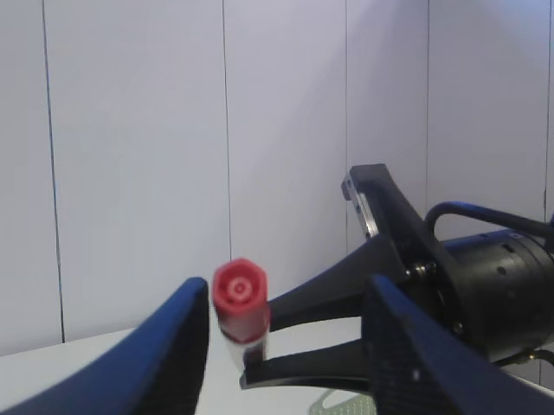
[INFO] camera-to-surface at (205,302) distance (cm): 11.2
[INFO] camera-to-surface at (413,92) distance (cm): 140.4
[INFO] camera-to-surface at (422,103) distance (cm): 143.1
